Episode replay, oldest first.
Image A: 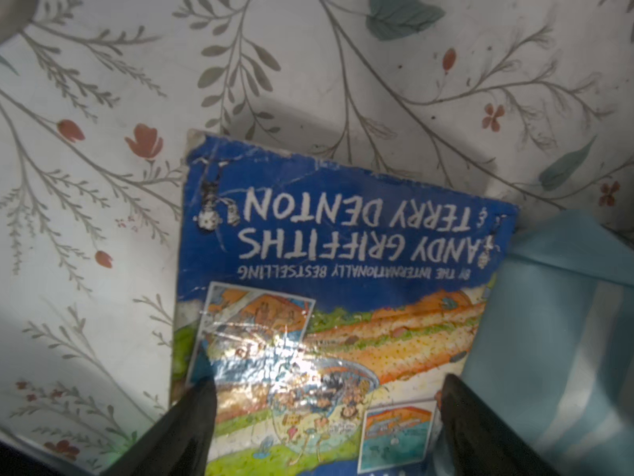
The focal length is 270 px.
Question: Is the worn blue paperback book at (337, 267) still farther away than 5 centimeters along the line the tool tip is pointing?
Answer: Nope

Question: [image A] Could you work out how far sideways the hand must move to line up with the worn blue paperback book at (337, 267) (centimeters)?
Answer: 0.5 right

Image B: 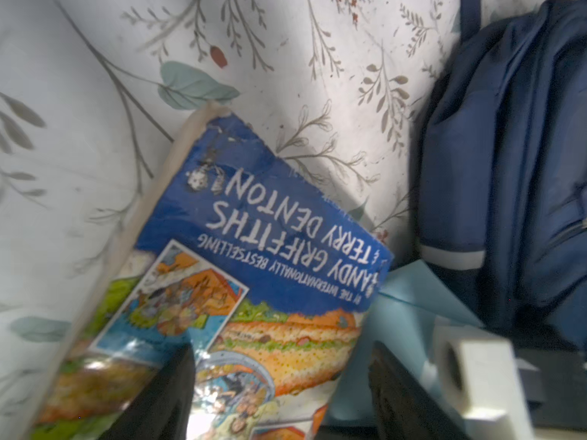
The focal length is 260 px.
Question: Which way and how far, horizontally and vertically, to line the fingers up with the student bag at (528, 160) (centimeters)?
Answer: 15.6 right / 4.3 up

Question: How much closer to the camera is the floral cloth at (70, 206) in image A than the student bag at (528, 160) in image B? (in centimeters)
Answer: 5.5

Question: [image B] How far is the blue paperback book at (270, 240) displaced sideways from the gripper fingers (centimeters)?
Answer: 0.3 left

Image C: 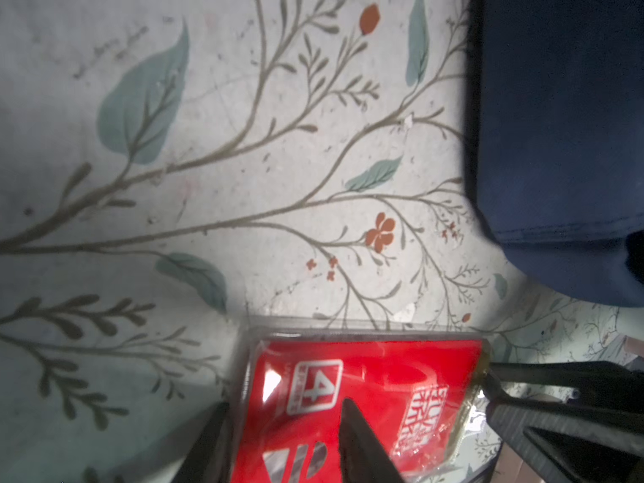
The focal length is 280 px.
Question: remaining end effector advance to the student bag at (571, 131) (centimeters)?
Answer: 3.8

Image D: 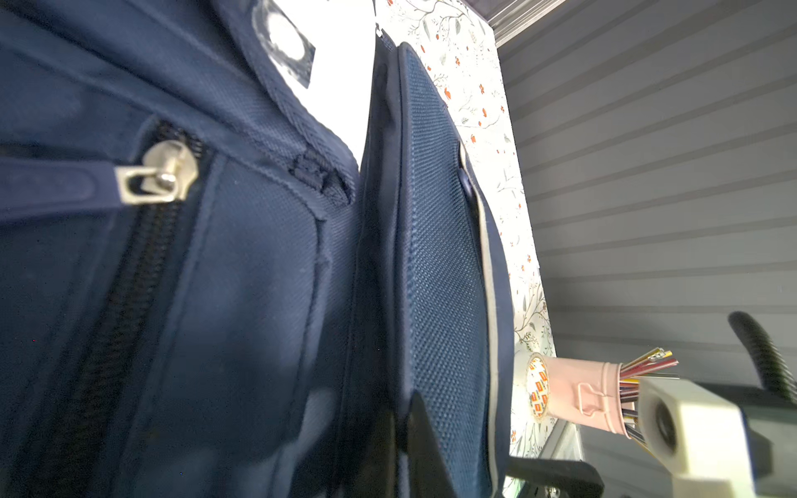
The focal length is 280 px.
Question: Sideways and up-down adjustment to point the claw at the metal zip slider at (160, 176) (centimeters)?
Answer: 5.0 left / 7.4 up

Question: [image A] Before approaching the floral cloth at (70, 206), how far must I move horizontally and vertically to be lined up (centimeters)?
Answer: 9.9 left / 5.1 up

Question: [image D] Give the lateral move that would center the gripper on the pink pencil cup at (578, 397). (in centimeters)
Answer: 27.2 right

